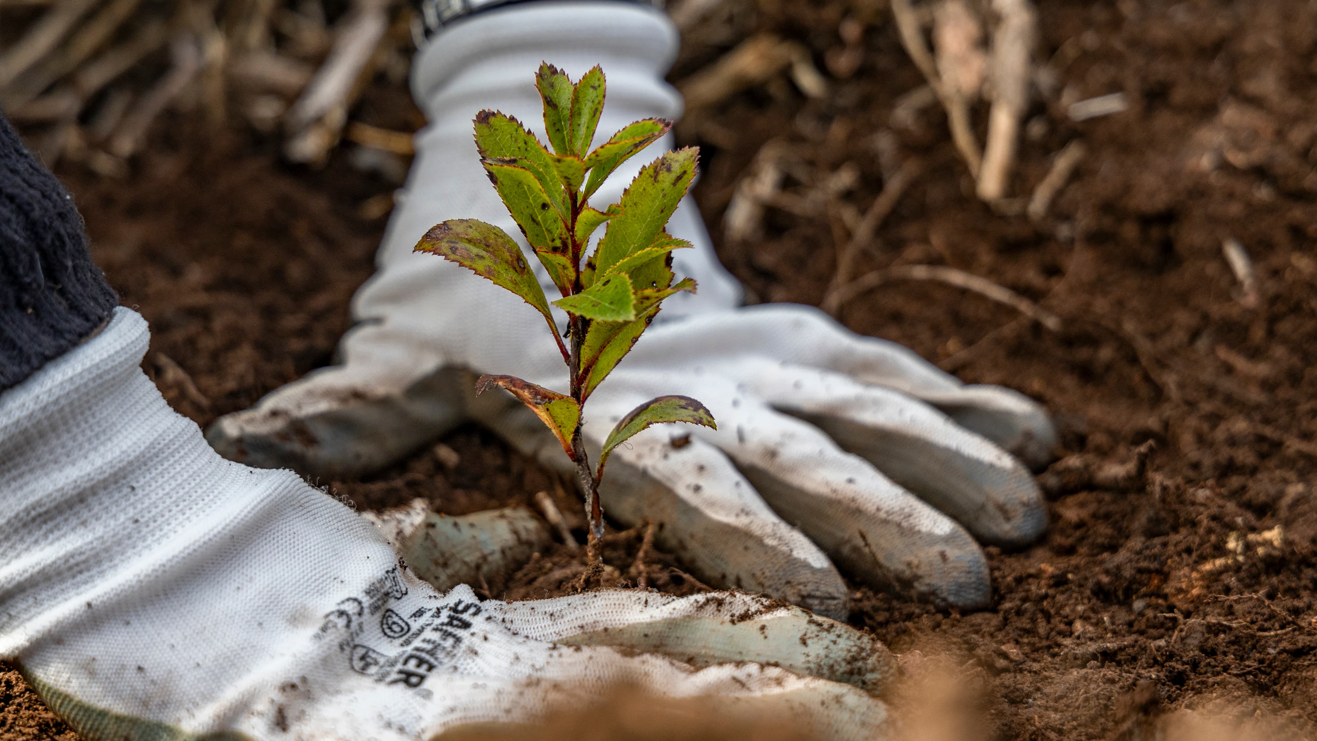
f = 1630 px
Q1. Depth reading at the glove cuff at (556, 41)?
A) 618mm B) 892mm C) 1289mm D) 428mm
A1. D) 428mm

